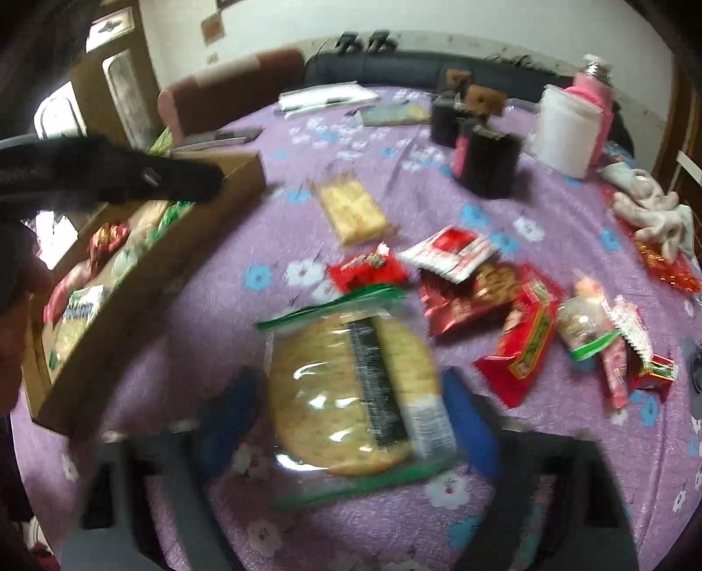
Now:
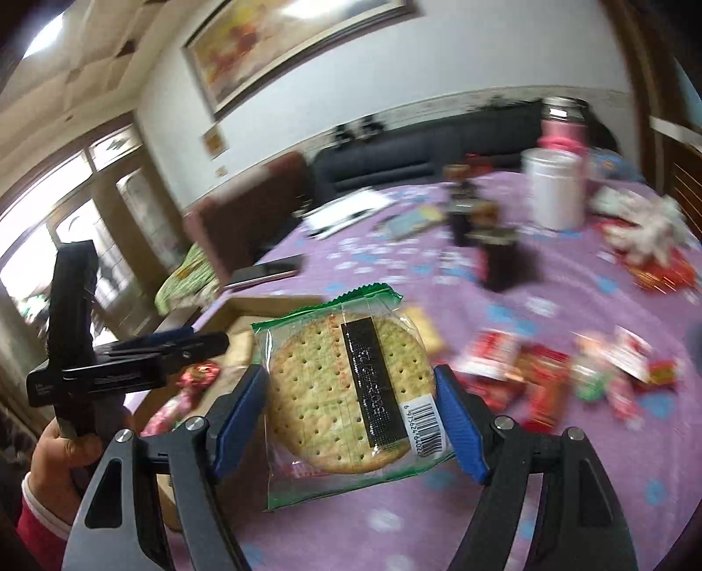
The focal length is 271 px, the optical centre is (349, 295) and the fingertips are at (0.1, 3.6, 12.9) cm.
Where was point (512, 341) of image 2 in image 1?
[485, 245]
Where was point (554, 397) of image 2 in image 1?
[534, 334]
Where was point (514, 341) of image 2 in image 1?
[487, 245]
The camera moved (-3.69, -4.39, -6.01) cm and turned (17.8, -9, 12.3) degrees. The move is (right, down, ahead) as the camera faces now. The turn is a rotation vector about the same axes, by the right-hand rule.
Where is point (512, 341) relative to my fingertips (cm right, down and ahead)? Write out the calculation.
Match in image 1: (485, 245)
Lens distortion: too large to triangulate
Depth ≈ 19.8 cm
Right of the camera ≈ 13.9 cm
Down from the camera ≈ 3.9 cm
From the fingertips = (right, down, depth) − fingertips = (13.9, 3.9, 19.8) − (0.1, 3.6, 12.9) = (13.8, 0.3, 6.9) cm
Between the fingers? no
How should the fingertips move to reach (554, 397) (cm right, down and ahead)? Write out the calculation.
Match in image 1: (534, 334)
Lens distortion: too large to triangulate
Depth ≈ 13.5 cm
Right of the camera ≈ 14.0 cm
Down from the camera ≈ 7.0 cm
From the fingertips = (right, down, depth) − fingertips = (14.0, 7.0, 13.5) − (0.1, 3.6, 12.9) = (13.9, 3.4, 0.6) cm
Between the fingers? no
